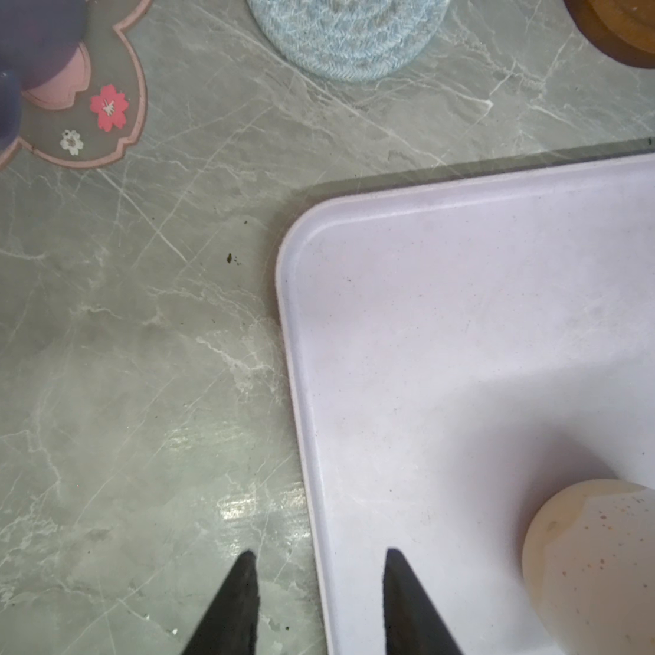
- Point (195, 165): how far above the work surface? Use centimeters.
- It's 0.0 cm up.
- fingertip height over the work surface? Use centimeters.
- The tips are 11.5 cm up.
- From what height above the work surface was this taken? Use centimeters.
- It's 20.3 cm up.
